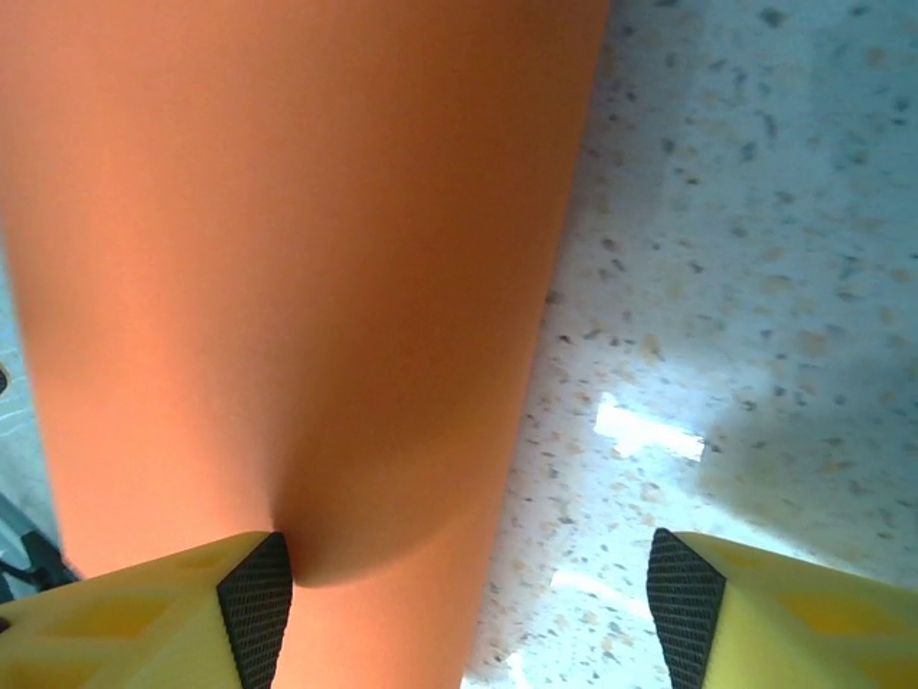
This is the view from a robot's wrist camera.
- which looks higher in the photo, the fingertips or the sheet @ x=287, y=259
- the sheet @ x=287, y=259
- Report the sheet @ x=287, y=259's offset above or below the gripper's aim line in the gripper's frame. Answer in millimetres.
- up by 50 mm
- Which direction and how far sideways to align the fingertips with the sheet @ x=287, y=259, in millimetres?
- left by 25 mm
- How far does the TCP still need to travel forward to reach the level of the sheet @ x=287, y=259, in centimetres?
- 0.5 cm
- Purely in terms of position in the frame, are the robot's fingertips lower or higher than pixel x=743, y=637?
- higher
